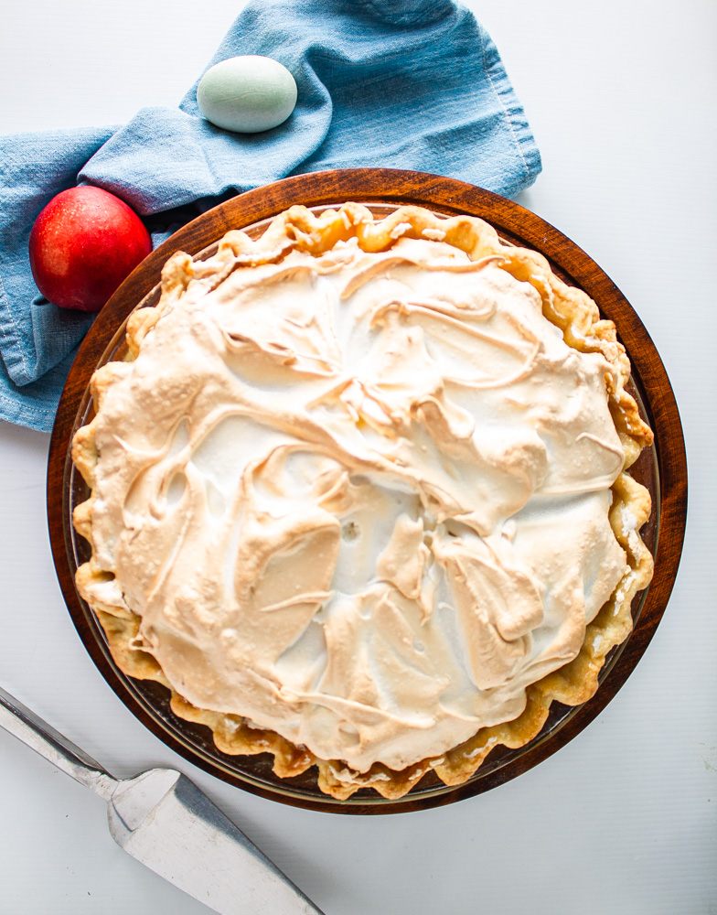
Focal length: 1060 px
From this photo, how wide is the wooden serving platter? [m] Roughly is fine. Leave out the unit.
0.33

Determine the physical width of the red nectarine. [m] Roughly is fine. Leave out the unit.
0.06

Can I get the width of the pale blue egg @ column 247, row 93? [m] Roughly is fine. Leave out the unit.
0.04

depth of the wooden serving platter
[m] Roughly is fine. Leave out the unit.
0.55

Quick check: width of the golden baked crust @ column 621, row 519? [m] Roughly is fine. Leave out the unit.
0.27

